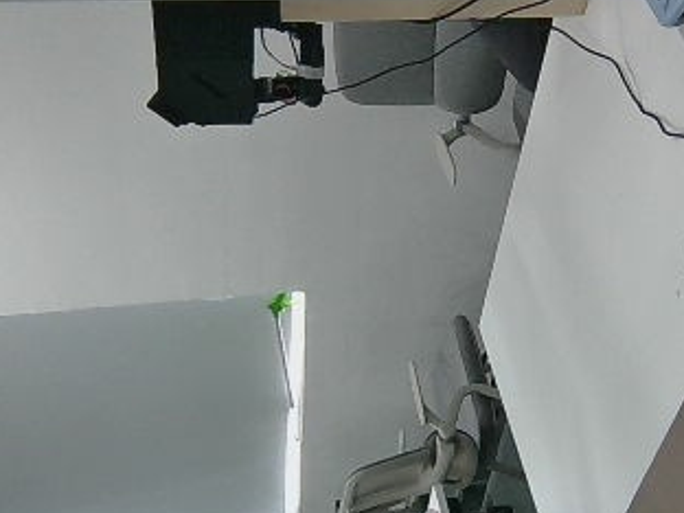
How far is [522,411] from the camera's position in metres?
1.663

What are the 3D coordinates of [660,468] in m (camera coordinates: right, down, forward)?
(0.305, 0.203, 0.949)

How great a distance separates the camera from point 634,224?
119.6 cm

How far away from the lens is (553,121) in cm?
143.2

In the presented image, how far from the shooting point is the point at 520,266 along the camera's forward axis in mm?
1627

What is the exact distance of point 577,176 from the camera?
1.363 m

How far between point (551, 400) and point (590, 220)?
1.067ft

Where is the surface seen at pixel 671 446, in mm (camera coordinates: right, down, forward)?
(308, 177, 925)

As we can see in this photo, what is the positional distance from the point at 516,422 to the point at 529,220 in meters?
0.360

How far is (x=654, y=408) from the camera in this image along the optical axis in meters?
1.173

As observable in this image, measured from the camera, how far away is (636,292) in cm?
120.1

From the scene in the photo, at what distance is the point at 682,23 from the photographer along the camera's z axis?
1051 millimetres

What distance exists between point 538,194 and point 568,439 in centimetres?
37.0

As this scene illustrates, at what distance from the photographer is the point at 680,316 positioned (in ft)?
3.604

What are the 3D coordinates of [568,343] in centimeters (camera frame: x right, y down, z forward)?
(32.5, 12.4, 143.1)
